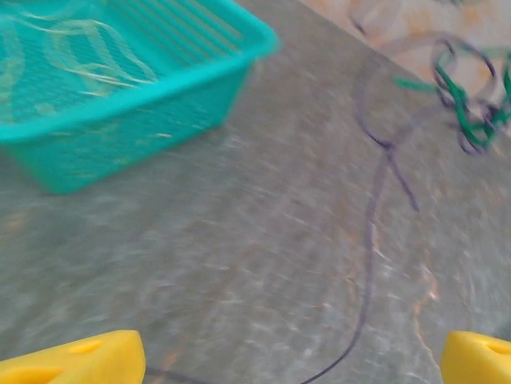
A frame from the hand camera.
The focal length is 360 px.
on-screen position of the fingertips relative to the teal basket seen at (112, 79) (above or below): below
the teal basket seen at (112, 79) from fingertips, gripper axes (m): 0.20 to the left, 0.03 up and 0.35 forward
